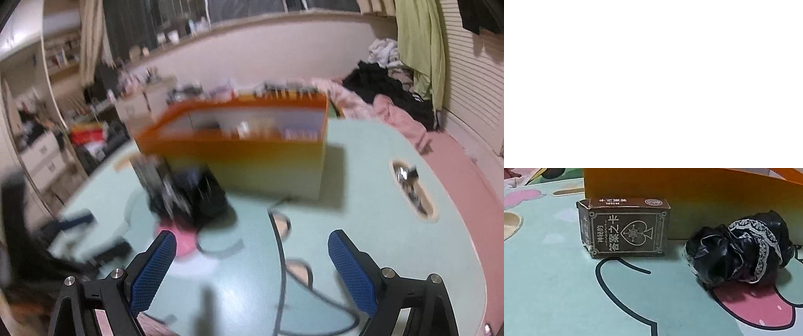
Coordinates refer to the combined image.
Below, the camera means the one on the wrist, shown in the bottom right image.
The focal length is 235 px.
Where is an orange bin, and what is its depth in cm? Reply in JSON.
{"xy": [705, 197], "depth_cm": 16.8}
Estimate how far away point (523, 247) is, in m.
0.20
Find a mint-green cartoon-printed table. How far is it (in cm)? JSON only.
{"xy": [545, 323], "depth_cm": 13.6}
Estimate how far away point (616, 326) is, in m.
0.14
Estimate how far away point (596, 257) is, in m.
0.18
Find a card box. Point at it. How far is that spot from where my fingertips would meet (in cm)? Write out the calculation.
Where the fingertips would meet: pixel (618, 335), depth ≈ 13.1 cm
Card box: pixel (626, 228), depth ≈ 16.6 cm
Forward = object depth - fingertip depth = 16.6 - 13.1 = 3.5 cm
Right of the fingertips ≈ 0.5 cm
Down from the fingertips ≈ -6.8 cm
Total distance = √(forward² + right² + down²) = √(3.5² + 0.5² + (-6.8)²) = 7.7 cm
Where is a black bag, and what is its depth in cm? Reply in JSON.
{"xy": [739, 251], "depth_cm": 13.6}
